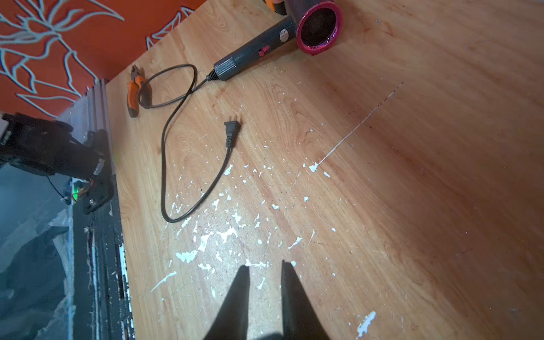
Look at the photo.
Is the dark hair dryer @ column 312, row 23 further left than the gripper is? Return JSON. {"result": false}
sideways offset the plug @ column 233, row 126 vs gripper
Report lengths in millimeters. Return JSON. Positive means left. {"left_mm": 60}
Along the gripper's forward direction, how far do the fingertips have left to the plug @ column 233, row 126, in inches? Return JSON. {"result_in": 10.4}
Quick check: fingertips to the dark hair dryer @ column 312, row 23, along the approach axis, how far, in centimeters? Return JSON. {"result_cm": 31.8}
